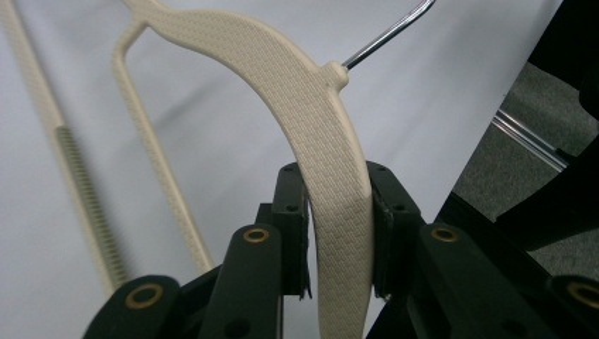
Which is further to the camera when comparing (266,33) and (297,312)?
(297,312)

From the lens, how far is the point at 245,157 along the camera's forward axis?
0.530ft

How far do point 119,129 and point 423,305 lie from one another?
0.510 ft

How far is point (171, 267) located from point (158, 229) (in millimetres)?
18

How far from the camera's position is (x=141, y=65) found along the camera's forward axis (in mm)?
172

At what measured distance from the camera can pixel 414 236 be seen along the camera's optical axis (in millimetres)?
75

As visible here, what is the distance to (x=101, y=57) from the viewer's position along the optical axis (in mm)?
169

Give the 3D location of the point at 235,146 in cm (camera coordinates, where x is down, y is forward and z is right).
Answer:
(-1.2, 16.3, -3.4)

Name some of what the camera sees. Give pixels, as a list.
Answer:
- metal hook (389,33)

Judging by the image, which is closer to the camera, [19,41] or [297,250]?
[297,250]

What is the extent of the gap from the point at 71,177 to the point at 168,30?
10.0 centimetres

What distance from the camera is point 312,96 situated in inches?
3.13

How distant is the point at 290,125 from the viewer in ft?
0.268

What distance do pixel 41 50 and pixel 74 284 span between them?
12.7 centimetres

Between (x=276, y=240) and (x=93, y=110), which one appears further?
(x=93, y=110)

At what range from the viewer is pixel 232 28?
0.260 ft

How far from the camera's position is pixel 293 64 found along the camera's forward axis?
0.079 meters

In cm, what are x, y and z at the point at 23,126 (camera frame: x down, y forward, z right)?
(-2.1, 14.6, -13.3)
